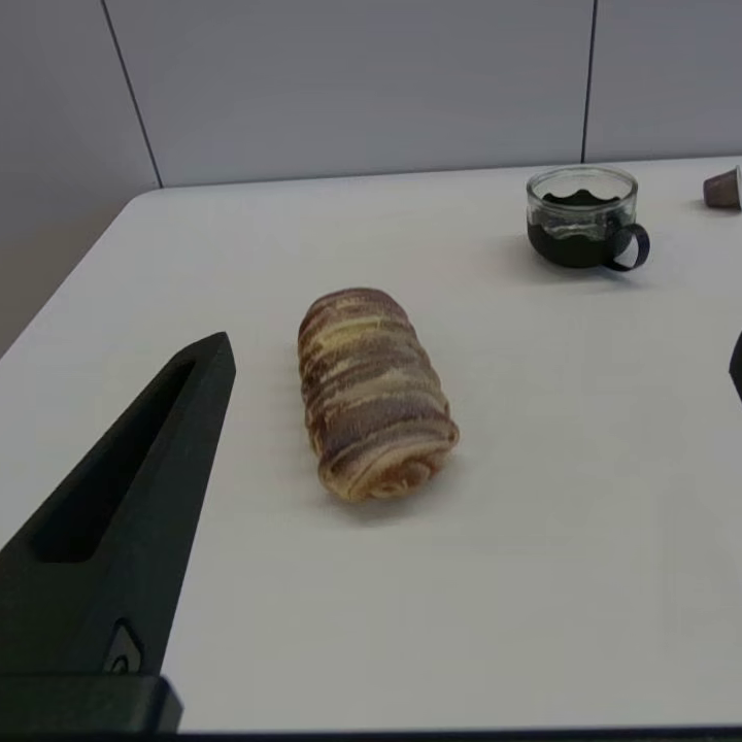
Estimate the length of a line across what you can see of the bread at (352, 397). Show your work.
Real size ≈ 6.6 cm
Edge pixels: (306, 410), (436, 376)
Size in pixels = sqrt((436 - 306)^2 + (410 - 376)^2) = 134 px
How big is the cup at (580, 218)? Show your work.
Real size ≈ 7.1 cm
Edge pixels: (528, 218), (634, 218)
Size in pixels = 634 - 528 = 106 px
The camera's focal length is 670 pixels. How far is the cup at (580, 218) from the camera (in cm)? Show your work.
Distance = focal length * real size / size in pixels = 670 * 7.1 / 106 = 44.9 cm
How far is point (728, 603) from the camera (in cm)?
26.4
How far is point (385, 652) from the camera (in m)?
0.26
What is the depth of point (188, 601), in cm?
28.0
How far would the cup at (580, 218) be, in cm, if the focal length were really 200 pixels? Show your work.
Distance = focal length * real size / size in pixels = 200 * 7.1 / 106 = 13.4 cm
